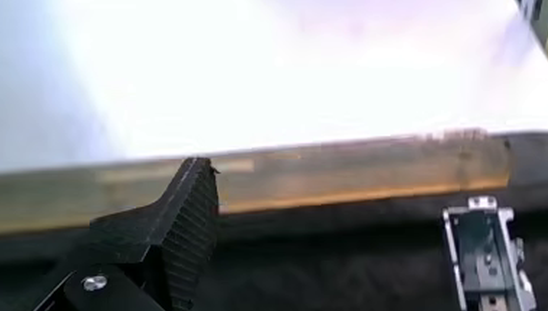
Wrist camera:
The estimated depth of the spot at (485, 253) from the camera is 301 millimetres.
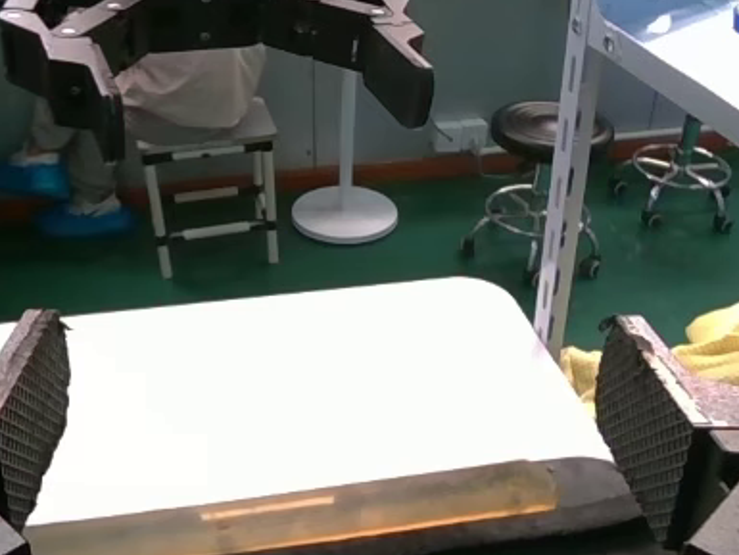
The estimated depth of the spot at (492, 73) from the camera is 2815 millimetres.
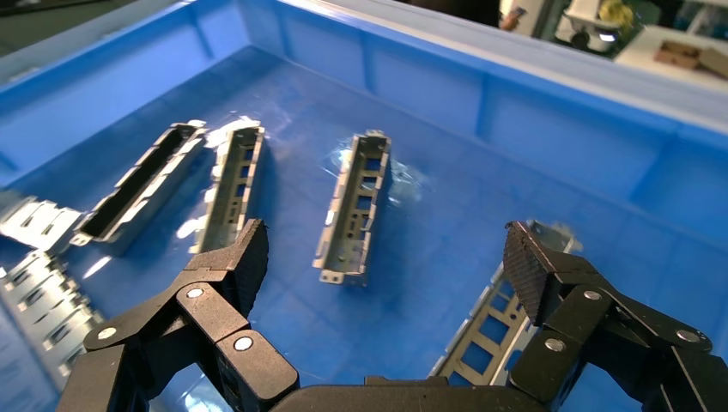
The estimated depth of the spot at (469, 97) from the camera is 286 millimetres.
